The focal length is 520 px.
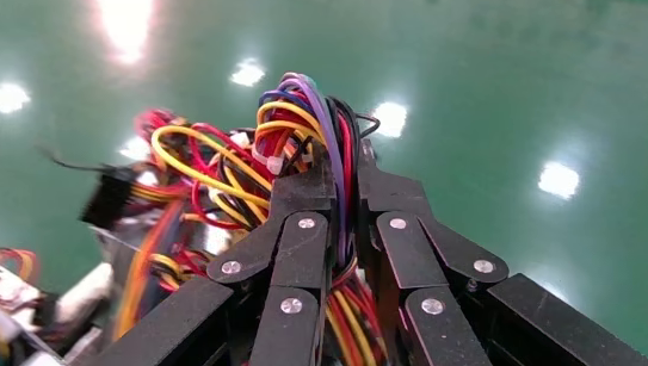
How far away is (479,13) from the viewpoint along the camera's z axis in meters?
3.375

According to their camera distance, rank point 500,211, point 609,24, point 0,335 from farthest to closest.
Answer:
point 609,24 > point 500,211 > point 0,335

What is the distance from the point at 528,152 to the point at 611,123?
0.575 m

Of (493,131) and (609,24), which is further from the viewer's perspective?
(609,24)

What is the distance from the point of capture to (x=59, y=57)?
2417mm

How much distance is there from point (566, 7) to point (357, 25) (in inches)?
64.12

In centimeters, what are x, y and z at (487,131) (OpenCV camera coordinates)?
(73.2, -23.4, 235.3)

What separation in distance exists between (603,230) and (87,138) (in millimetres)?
1983

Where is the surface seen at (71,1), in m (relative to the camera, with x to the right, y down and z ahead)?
(-1.456, -1.044, 2.877)

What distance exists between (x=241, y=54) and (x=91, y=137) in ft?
3.092

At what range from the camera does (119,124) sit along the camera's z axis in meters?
2.099

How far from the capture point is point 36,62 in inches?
93.26

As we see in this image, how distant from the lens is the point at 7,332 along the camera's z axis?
25.1 centimetres

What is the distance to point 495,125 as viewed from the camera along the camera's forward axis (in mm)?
2395

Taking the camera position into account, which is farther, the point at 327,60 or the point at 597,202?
the point at 327,60

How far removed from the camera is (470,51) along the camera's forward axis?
293.6cm

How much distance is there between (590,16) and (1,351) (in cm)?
402.4

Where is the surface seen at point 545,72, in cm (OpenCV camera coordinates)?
(121.0, -60.9, 284.2)

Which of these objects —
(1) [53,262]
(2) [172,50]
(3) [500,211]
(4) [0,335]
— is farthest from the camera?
(2) [172,50]

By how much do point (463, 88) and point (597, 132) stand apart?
0.642 metres

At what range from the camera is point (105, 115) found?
2.132m

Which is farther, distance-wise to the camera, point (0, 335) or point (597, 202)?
point (597, 202)

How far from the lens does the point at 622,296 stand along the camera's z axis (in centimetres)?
172.9
